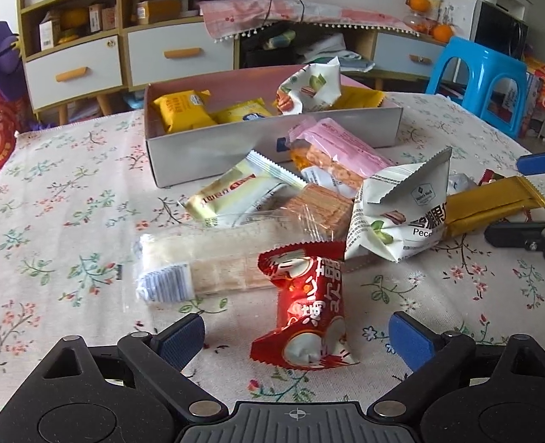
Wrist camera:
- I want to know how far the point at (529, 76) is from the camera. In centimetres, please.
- That's 113.9 cm.
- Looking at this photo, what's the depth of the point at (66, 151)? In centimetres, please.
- Roughly 32.4 cm from the viewpoint.
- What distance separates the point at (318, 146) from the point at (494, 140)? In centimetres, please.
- That's roughly 36.0 cm.
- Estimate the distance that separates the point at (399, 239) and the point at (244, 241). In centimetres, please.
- Estimated: 8.7 cm.
